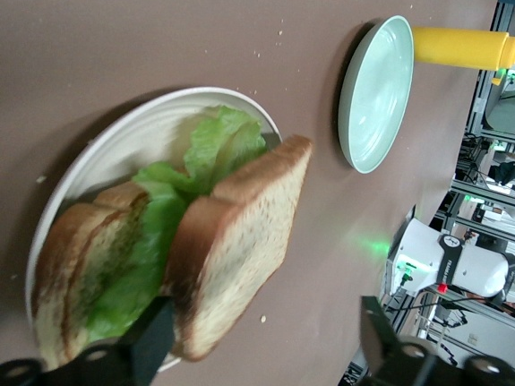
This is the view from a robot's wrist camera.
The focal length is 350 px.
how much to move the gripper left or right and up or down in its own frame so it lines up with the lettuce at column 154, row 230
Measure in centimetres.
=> Left 6.0cm, up 3.2cm
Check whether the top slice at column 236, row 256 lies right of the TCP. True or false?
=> False
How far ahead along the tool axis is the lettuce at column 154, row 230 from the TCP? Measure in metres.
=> About 0.019m
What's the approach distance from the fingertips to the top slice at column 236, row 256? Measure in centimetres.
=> About 3.4cm
